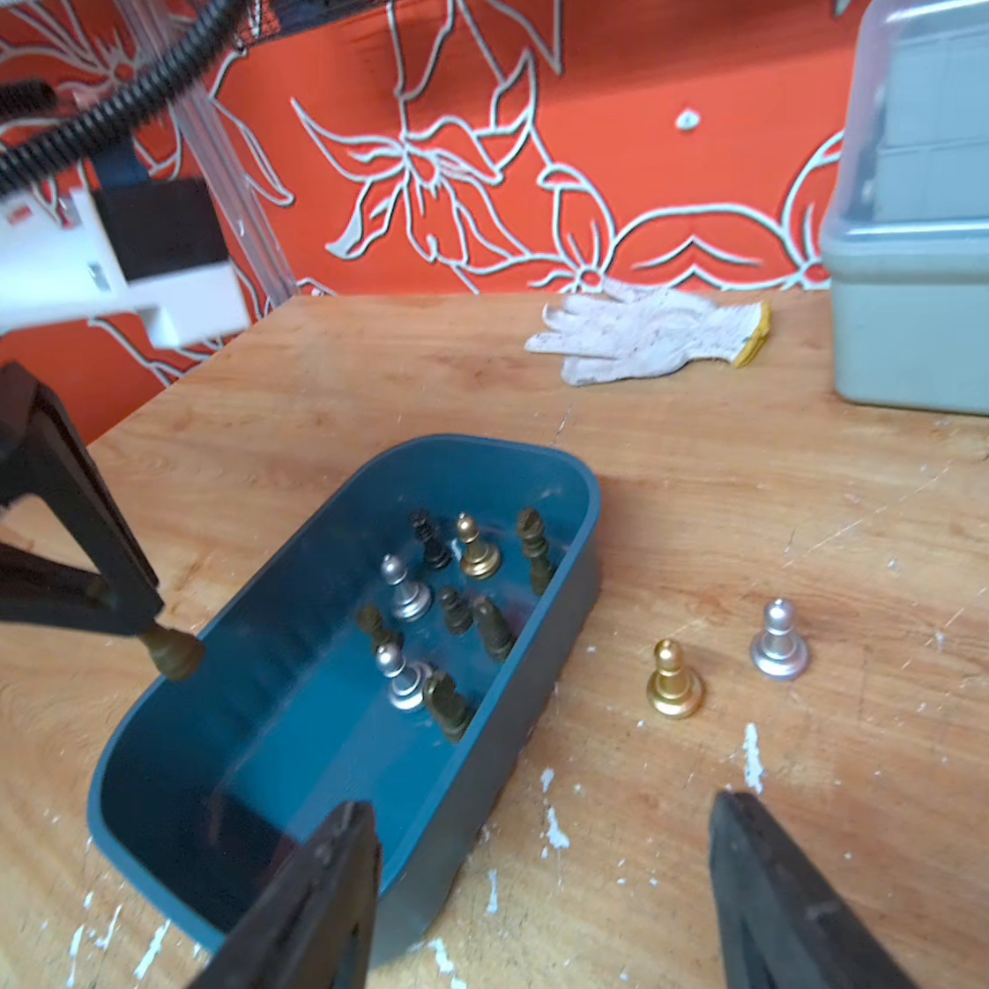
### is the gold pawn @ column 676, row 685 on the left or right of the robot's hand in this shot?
right

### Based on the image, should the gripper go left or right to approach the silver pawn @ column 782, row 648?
right

